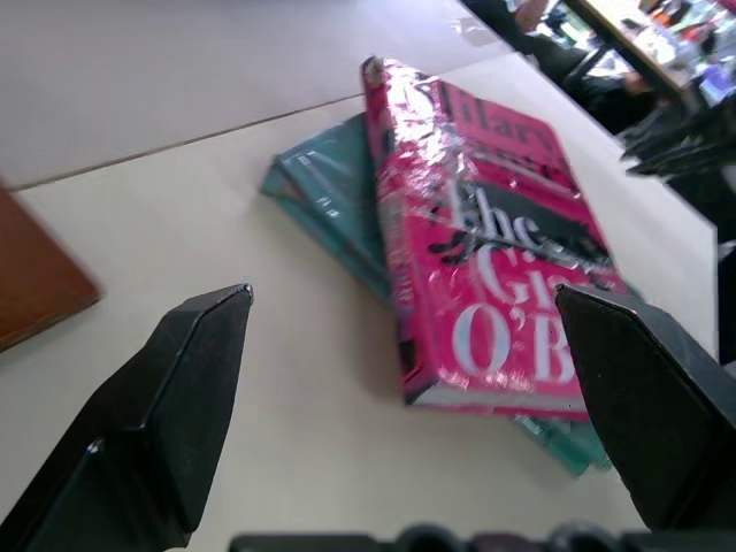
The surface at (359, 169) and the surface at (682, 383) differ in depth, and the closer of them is the surface at (682, 383).
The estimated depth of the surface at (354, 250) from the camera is 0.230 m.
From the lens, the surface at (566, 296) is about 0.100 m away.
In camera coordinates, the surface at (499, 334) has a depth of 0.209 m.
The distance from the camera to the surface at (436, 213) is 0.234 m.
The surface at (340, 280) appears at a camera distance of 0.232 m.
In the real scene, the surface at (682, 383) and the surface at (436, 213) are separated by 0.177 m, point to point.
